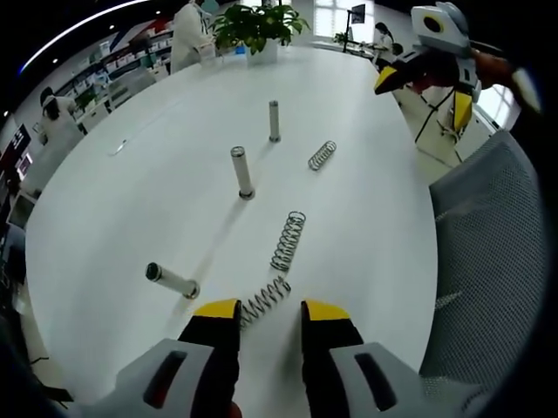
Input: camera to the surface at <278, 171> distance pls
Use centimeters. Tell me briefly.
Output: I'd estimate 20.8 centimeters.
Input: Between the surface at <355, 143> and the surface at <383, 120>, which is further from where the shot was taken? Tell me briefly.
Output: That would be the surface at <383, 120>.
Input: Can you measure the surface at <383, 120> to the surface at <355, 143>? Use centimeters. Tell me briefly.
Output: I'd say 14.3 centimeters.
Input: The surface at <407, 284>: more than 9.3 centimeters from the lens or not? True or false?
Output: True.
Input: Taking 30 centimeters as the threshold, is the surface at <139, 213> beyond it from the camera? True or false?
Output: False.
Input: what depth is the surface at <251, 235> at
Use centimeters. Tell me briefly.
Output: Approximately 16.6 centimeters.
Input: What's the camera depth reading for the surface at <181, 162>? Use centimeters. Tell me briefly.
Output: Somewhere near 22.9 centimeters.
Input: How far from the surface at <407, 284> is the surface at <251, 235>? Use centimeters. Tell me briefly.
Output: Somewhere around 15.6 centimeters.
